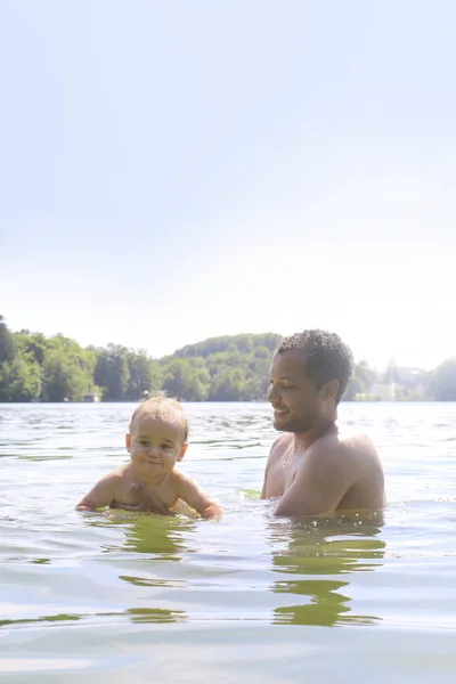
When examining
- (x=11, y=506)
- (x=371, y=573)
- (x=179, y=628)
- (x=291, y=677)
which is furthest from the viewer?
(x=11, y=506)

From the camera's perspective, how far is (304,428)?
5.13 metres

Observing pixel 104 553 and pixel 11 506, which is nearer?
pixel 104 553

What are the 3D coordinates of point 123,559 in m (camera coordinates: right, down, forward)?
(-0.45, 0.94, 3.68)

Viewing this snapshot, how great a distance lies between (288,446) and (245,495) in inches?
51.6

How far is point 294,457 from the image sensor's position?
5.37 m

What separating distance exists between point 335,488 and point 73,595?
2.18 metres

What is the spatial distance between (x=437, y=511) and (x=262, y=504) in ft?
3.87

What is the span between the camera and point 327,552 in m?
3.93

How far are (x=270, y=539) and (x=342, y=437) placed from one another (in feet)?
3.15

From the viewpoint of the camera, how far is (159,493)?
18.4 feet

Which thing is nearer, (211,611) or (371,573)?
(211,611)

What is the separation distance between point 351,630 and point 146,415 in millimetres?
3094

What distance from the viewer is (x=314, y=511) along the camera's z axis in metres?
4.81

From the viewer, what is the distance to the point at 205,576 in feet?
10.9

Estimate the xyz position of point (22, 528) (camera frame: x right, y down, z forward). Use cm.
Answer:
(-113, 103, 466)

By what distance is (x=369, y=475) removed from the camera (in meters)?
5.01

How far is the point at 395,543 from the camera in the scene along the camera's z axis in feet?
14.1

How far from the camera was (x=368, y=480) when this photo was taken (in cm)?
500

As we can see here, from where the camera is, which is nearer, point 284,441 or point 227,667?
point 227,667

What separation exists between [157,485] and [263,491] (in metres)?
0.95

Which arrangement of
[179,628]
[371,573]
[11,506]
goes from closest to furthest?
[179,628] → [371,573] → [11,506]

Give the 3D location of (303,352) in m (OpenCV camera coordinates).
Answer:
(0.45, 0.06, 5.07)
